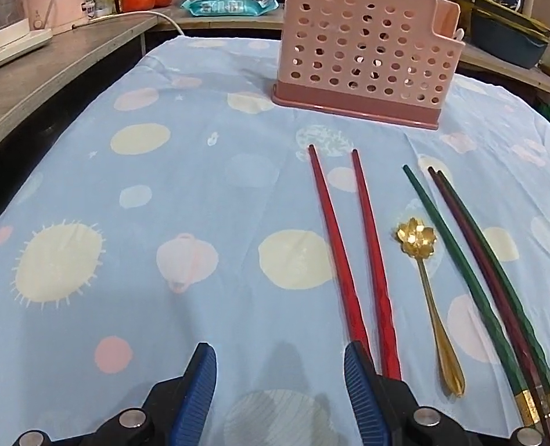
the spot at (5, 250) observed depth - 19cm
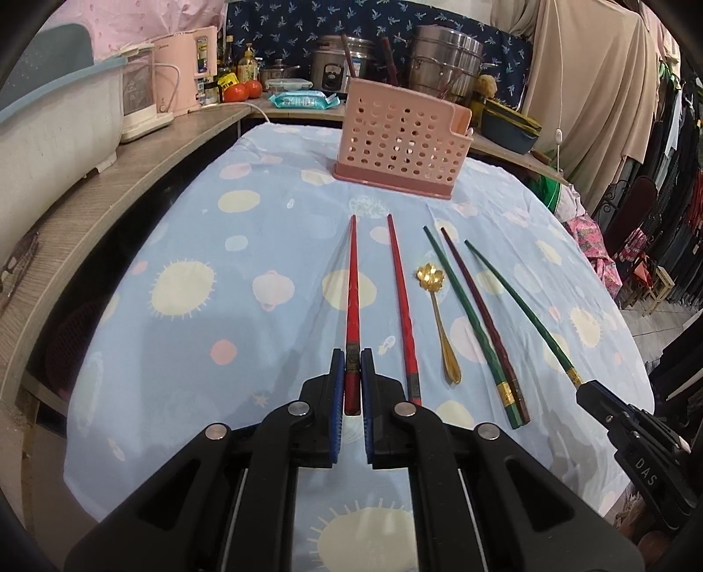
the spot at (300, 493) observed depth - 12cm
